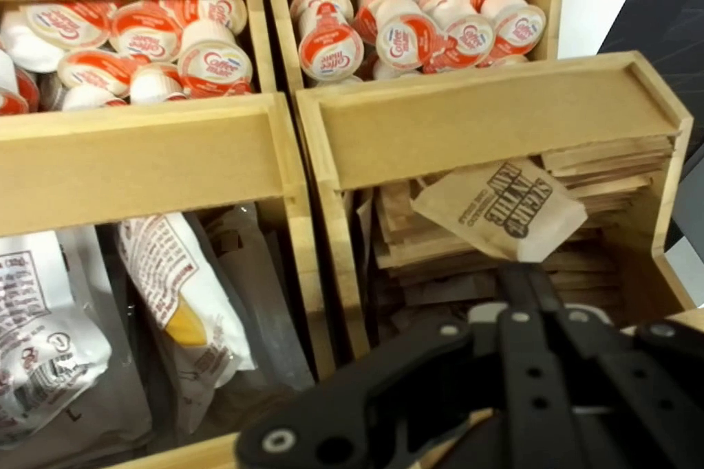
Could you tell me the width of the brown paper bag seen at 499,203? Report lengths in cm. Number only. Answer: 5.0
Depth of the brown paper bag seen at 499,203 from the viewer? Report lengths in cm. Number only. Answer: 19.1
